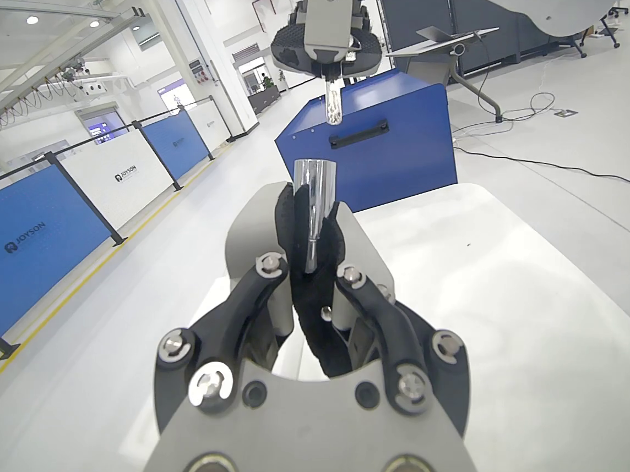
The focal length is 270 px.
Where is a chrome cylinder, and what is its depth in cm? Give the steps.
Position in the image: (315, 190)
Opposite edges: (312, 272), (315, 159)
Size in the image = sqrt((315 - 312)^2 + (272 - 159)^2) = 113 px
Actual size ≈ 4.9 cm
Distance from the camera = focal length * actual size / size in the image = 270 * 4.9 / 113 = 11.7 cm
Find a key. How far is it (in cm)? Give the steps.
Position in the image: (334, 103)
Opposite edges: (333, 81), (334, 125)
Size in the image = sqrt((334 - 333)^2 + (125 - 81)^2) = 44 px
Actual size ≈ 2.2 cm
Distance from the camera = focal length * actual size / size in the image = 270 * 2.2 / 44 = 13.5 cm
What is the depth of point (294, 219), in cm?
11.9
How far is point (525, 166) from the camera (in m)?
1.596
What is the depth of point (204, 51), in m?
4.998
